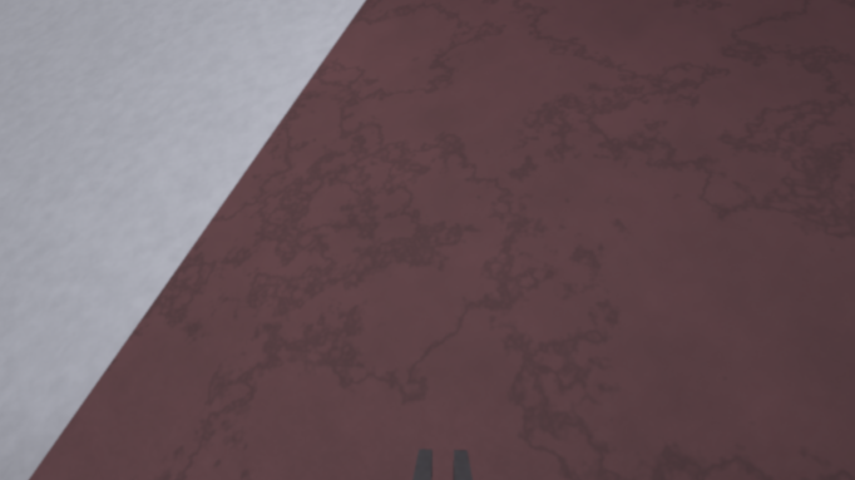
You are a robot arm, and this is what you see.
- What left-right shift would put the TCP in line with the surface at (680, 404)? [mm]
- Right by 94 mm.
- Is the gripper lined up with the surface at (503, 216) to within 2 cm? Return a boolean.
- False
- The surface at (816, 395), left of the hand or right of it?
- Right.
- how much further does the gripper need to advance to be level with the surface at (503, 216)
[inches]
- 6.3 in.
